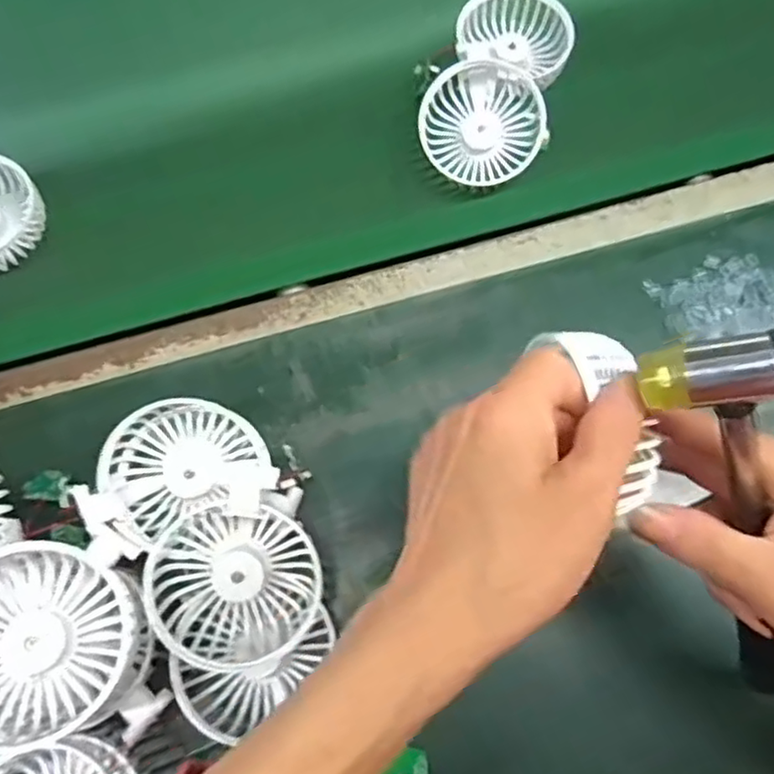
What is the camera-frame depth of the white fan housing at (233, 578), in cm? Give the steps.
Edges: (142, 587), (323, 587)
Real span across the view ≈ 9.9 cm
Span in pixels = 323 - 142 = 181 px
Focal length ≈ 650 px
Depth = focal length * real span / span in pixels = 650 * 9.9 / 181 = 35.6 cm
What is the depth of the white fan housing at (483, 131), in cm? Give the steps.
Edges: (417, 123), (547, 123)
Real span across the view ≈ 9.7 cm
Span in pixels = 547 - 417 = 130 px
Depth = focal length * real span / span in pixels = 650 * 9.7 / 130 = 48.5 cm
